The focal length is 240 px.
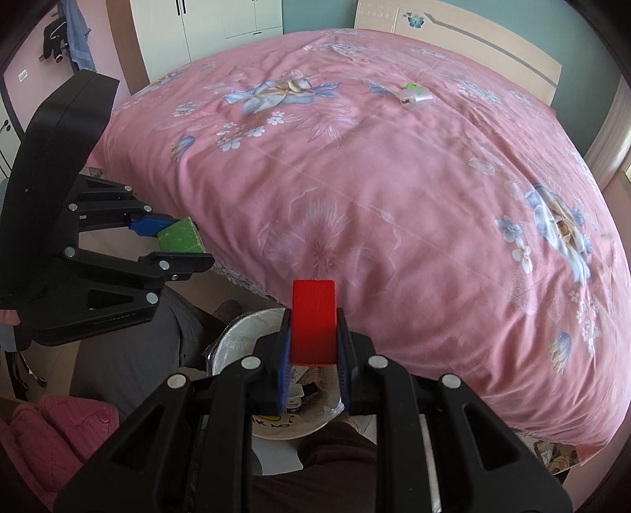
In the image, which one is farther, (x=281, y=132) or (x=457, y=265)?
(x=281, y=132)

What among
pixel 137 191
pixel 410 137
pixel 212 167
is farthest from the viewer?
pixel 137 191

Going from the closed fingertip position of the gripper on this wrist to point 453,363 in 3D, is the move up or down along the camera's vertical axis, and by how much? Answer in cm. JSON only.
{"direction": "down", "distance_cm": 7.7}

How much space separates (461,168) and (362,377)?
336 millimetres

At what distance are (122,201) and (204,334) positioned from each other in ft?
1.292

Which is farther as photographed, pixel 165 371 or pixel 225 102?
pixel 225 102

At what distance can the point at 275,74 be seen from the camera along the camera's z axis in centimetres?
47.8

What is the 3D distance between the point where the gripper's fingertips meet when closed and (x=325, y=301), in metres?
0.027

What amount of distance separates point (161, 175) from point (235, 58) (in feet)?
2.238

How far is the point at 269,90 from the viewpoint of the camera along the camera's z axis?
0.417 metres

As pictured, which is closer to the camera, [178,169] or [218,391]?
[218,391]

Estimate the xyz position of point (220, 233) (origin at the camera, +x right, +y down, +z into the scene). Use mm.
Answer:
(-122, -33, 303)

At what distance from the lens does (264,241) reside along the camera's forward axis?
0.276 metres

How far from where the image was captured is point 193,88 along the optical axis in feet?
1.519

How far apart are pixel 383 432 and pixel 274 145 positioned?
31.7cm

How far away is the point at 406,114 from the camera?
0.374 metres

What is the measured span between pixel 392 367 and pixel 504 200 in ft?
1.067

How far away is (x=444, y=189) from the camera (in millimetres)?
258

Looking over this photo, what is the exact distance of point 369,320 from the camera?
0.821 feet

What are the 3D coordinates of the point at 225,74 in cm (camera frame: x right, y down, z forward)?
(-24.7, -52.3, 50.8)

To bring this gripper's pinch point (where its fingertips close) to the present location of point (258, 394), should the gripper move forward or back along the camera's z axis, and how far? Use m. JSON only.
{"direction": "back", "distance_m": 0.063}

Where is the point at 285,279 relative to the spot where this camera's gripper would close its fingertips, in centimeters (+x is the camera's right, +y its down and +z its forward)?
(-3.4, -1.1, 16.3)

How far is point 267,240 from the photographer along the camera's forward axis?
274 mm

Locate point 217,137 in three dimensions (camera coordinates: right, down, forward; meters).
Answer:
(-0.147, -0.187, 0.319)

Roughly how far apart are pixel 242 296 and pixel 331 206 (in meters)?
0.586

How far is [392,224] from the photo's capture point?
232 mm

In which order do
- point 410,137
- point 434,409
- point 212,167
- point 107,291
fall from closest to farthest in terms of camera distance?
point 434,409
point 107,291
point 212,167
point 410,137
